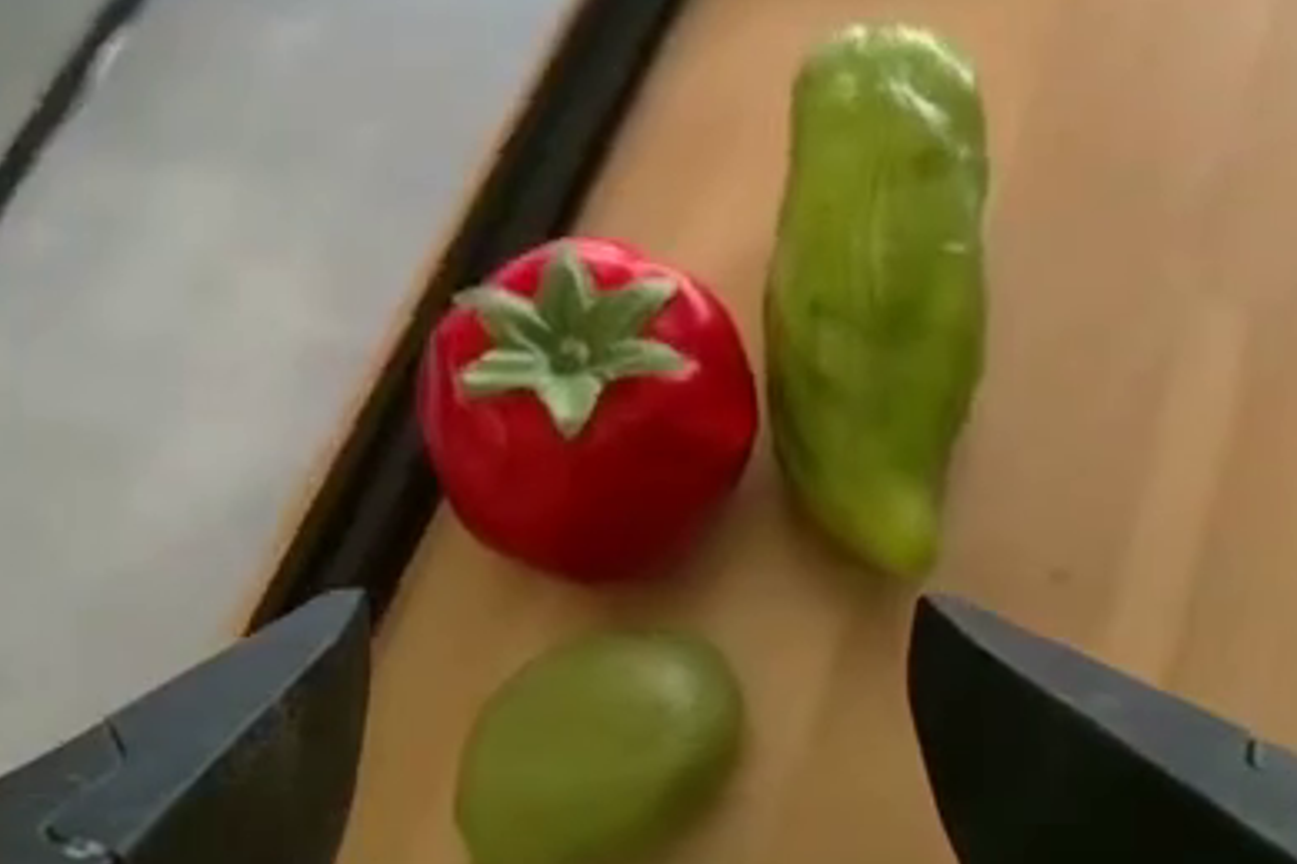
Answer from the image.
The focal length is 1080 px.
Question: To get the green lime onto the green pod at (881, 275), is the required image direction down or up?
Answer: up

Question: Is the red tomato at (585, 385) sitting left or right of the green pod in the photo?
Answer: left

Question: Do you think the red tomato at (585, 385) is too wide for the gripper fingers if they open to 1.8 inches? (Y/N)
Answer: Y

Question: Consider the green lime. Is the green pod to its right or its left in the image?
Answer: right

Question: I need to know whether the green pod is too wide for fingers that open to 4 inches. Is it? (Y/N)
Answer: N

